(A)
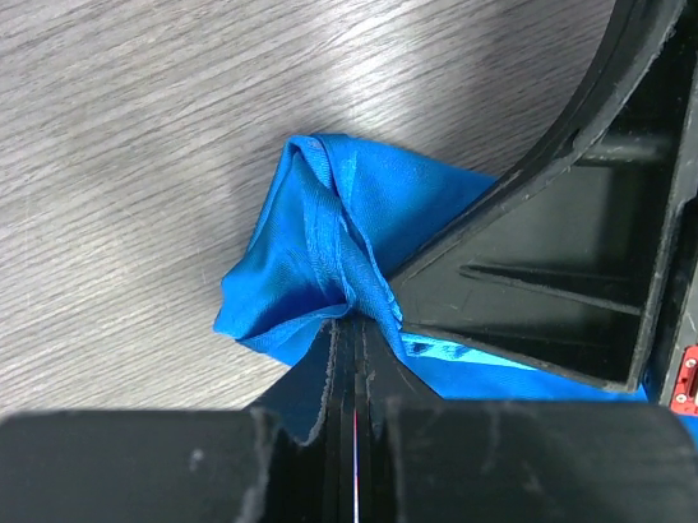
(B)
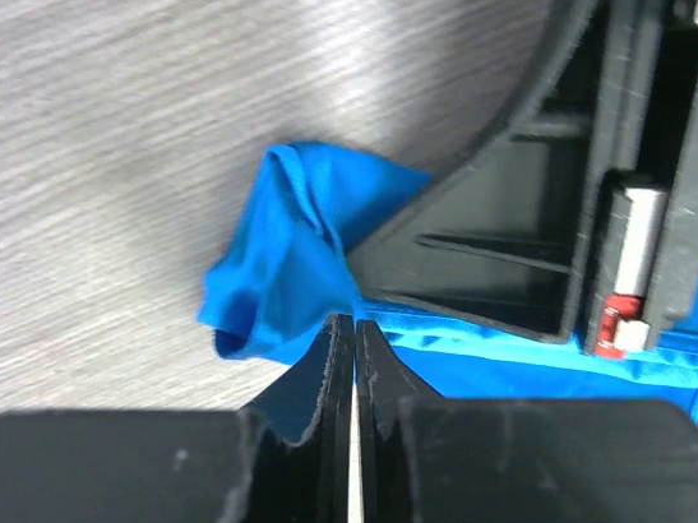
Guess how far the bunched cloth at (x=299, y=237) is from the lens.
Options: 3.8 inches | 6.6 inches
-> 6.6 inches
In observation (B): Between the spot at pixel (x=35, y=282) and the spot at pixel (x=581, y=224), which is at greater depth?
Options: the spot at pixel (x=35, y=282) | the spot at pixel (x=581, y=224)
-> the spot at pixel (x=35, y=282)
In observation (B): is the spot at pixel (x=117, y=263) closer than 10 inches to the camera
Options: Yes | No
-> Yes
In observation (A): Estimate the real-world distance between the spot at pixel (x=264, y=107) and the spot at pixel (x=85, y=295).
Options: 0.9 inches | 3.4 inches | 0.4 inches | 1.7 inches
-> 3.4 inches
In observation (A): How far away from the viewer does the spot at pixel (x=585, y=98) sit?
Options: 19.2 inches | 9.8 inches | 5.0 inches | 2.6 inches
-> 5.0 inches
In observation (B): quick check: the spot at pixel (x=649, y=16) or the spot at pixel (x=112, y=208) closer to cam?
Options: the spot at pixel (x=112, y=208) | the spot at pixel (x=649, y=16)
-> the spot at pixel (x=649, y=16)
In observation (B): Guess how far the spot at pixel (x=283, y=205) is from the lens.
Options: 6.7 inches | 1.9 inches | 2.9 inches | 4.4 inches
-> 6.7 inches
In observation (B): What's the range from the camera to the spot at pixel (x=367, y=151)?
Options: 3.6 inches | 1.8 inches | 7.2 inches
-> 7.2 inches
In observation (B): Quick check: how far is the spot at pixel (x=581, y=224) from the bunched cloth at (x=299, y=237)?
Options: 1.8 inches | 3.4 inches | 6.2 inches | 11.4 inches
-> 3.4 inches
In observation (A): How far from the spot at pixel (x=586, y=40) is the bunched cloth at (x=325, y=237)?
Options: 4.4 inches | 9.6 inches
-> 4.4 inches
